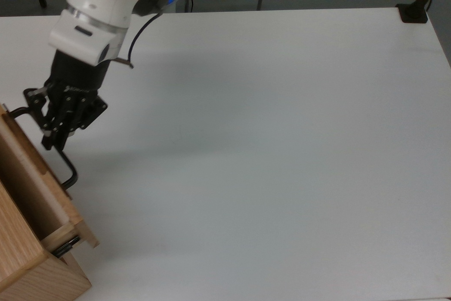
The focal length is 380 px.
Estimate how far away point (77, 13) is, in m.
0.487
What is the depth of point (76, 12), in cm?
48.7
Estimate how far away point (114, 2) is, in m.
0.483
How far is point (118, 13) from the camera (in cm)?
49.4
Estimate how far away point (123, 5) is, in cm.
49.2
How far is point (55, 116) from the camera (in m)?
0.572
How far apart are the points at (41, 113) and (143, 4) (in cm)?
22.7
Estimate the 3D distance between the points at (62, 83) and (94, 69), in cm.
5.3
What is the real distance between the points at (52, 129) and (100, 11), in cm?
19.7
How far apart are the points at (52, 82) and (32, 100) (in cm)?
3.8
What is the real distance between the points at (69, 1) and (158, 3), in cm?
14.9
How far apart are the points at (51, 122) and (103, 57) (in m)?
0.151
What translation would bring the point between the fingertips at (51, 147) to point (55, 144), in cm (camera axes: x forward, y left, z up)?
0.5, -0.5, 0.5
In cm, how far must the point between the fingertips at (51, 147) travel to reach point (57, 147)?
1.0
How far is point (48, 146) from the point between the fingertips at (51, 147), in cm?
1.8
